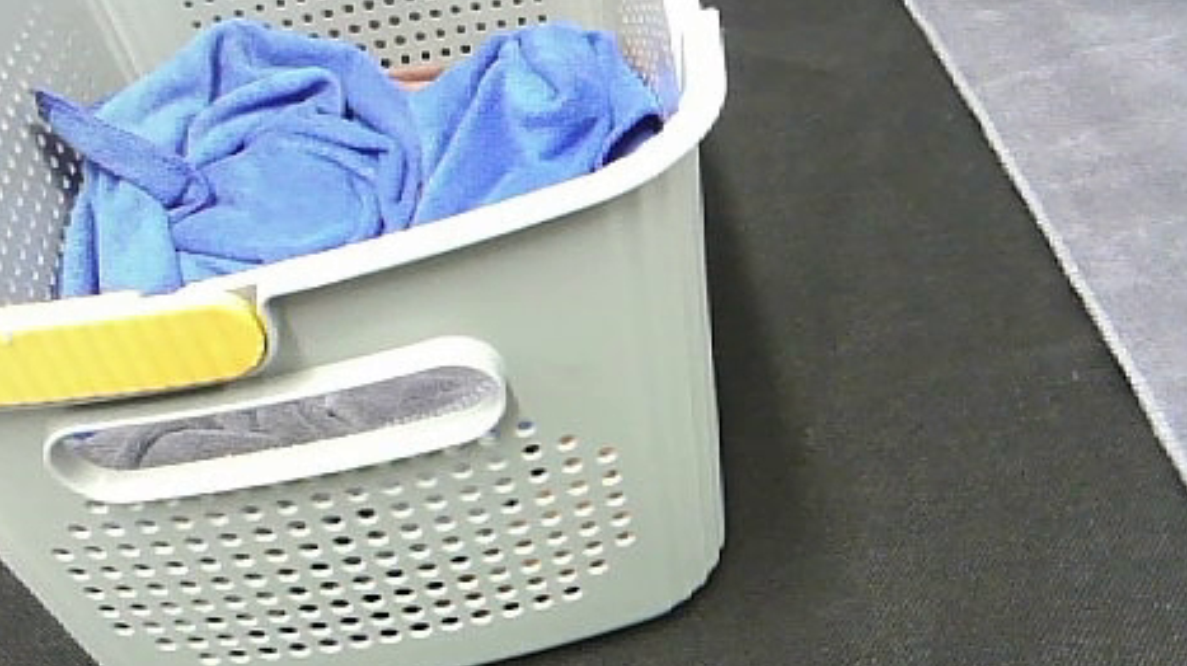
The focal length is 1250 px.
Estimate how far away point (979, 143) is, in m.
0.58
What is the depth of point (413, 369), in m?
0.31
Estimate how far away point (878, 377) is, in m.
0.50
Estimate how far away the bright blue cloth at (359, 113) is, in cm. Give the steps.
Real size: about 22.9 cm
Edge pixels: (82, 186), (615, 47)
Size in the image = sqrt((615 - 82)^2 + (186 - 47)^2) = 551 px
Depth = focal length * real size / size in the image = 1250 * 22.9 / 551 = 52.0 cm
